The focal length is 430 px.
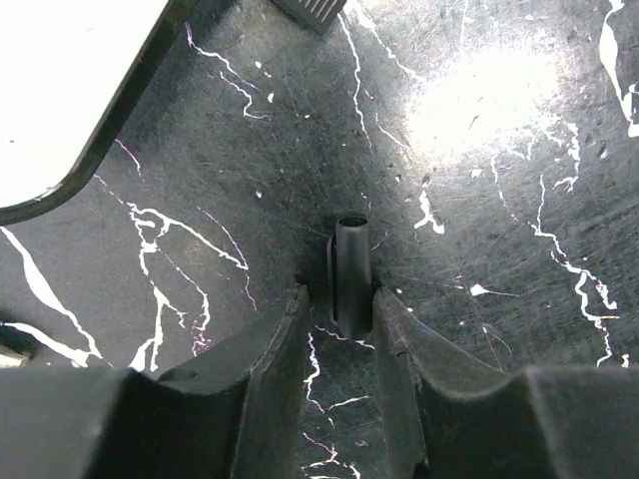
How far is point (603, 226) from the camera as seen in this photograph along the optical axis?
0.14 m

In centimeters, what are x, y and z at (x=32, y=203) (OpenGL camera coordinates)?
(-6.9, 0.9, -10.8)

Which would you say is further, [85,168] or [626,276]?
[626,276]

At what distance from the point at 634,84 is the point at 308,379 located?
0.15m

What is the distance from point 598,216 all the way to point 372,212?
0.07 m

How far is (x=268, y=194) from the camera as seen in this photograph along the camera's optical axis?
0.14 metres

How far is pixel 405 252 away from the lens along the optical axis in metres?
0.14

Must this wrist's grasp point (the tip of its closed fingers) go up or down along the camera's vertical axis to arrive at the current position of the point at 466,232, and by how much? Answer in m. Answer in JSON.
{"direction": "up", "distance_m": 0.022}

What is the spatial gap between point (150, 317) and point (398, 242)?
9.1 cm

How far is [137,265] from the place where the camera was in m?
0.15

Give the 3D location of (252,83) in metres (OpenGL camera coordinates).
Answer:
(-0.019, 0.044, -0.123)

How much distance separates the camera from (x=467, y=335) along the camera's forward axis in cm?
15.7

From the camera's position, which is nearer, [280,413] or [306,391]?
[280,413]

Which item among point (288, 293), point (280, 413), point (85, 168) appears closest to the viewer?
point (280, 413)

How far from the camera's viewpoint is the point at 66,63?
0.289 ft

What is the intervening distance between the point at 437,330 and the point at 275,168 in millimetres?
83

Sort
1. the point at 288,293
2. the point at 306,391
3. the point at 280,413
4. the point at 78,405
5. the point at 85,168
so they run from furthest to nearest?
the point at 306,391
the point at 288,293
the point at 85,168
the point at 280,413
the point at 78,405

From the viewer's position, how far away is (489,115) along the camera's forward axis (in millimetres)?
124

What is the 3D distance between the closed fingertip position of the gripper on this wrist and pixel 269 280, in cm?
2.4

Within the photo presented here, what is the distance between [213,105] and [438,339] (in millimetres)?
89

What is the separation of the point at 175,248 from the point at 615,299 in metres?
0.16

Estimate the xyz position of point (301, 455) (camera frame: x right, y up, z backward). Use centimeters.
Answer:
(-0.8, -9.2, -18.3)

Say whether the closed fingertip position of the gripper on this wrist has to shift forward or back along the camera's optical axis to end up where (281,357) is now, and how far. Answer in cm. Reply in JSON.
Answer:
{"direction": "back", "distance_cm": 6.3}

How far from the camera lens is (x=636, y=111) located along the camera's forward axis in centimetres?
12.3

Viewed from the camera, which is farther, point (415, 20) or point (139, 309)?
point (139, 309)

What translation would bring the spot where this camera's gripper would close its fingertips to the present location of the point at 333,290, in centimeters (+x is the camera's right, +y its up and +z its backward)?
(-0.2, 0.2, 0.2)

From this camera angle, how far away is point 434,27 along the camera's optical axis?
0.12m
